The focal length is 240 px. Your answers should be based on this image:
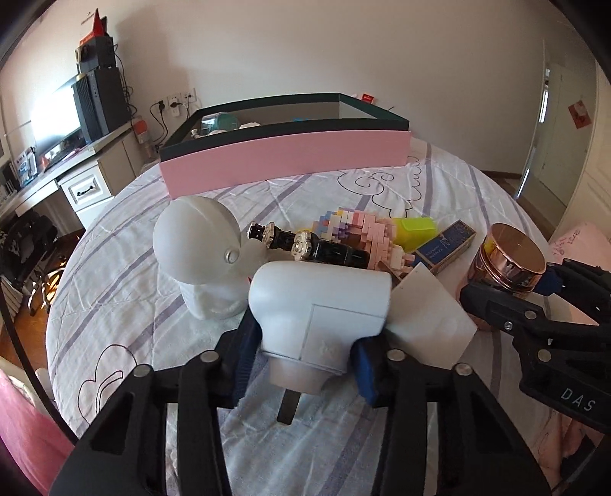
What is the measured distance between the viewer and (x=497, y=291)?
90mm

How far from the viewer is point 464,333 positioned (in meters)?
0.09

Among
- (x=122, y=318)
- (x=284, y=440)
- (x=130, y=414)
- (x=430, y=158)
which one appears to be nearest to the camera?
(x=130, y=414)

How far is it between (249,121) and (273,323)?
0.42 metres

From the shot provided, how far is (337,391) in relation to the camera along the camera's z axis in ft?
0.31

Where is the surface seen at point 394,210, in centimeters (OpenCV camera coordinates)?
(8.3, -3.6, 19.4)

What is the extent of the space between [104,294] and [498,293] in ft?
0.85

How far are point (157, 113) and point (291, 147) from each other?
134.0cm

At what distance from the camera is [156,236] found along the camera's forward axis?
0.284 ft

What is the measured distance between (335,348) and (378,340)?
1.8 cm

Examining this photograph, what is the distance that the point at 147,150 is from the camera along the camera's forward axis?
3.470 ft

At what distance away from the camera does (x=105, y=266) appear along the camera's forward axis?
0.15 m

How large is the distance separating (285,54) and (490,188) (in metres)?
1.31

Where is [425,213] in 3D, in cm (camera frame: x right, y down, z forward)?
(11.2, -3.3, 18.8)

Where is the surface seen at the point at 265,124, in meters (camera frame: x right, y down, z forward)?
(-0.066, -0.242, 0.399)

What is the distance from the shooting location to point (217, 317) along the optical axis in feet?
0.40

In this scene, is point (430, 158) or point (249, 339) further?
point (430, 158)

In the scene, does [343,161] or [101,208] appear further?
[101,208]

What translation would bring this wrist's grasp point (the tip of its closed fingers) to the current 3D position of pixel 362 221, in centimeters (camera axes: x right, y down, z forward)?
(3.6, -5.2, 0.1)

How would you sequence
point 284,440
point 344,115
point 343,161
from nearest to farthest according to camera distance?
point 284,440 → point 343,161 → point 344,115

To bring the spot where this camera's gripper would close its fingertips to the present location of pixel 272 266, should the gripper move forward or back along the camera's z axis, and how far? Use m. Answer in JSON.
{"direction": "back", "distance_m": 0.037}

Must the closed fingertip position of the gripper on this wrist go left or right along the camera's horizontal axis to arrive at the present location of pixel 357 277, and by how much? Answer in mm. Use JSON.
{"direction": "right", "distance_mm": 22}

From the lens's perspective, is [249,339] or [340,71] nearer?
[249,339]

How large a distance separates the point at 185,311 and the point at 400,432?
12.8 cm

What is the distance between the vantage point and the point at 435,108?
4.341ft

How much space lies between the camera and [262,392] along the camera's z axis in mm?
95

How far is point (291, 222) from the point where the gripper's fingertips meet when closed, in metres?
0.08
